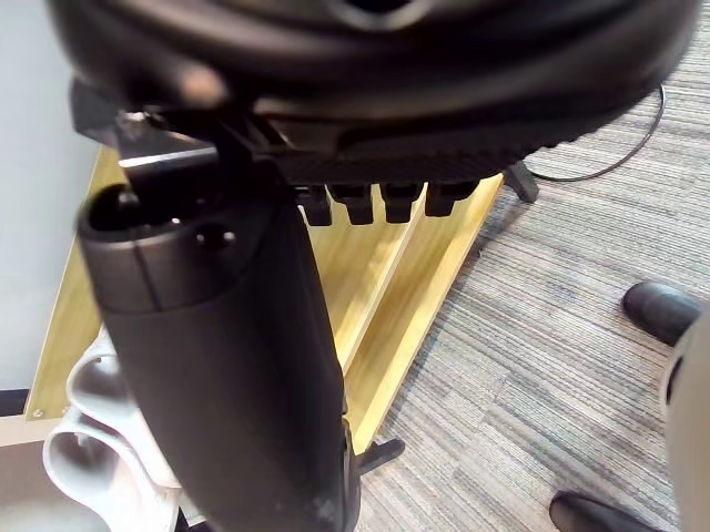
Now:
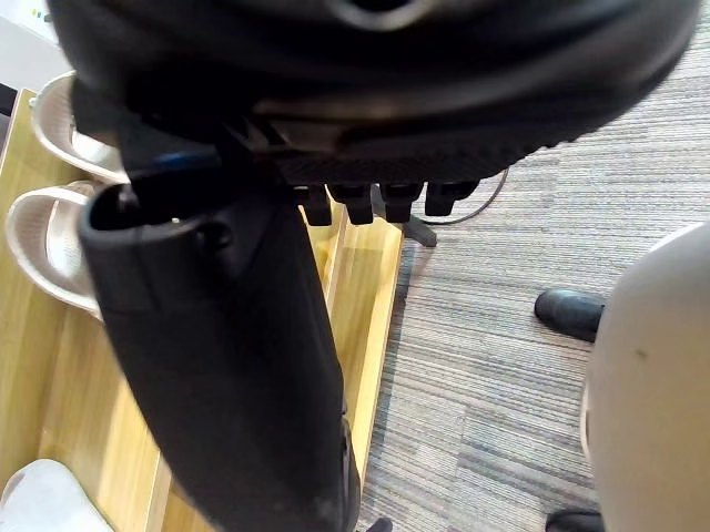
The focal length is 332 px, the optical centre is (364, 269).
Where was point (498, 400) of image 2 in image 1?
[546, 376]
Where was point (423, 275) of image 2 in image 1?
[508, 231]
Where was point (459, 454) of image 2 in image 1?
[488, 411]
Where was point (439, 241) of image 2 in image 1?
[540, 198]
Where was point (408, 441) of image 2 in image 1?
[441, 385]
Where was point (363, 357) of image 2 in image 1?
[421, 295]
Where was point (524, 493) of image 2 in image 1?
[541, 465]
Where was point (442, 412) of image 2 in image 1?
[483, 370]
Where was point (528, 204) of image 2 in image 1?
[662, 179]
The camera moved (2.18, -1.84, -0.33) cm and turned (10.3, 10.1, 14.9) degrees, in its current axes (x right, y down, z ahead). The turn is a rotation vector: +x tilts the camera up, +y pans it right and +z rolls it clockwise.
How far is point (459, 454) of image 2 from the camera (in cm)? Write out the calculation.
In image 1: (488, 411)
Lens distortion: small
With the camera's turn undone = (488, 411) rotated by (-10.3, -10.1, -14.9) degrees = (473, 444)
Disparity in x = 473 - 459 = 14 px
Pixels from centre = 473 - 364 = 109 px
Depth = (focal length × move right - pixels from centre × move ahead) / disparity = (332 × 2.18 - 109 × (-0.33)) / 14 = (723.76 - (-35.97)) / 14 = 759.73 / 14 = 54.3 cm
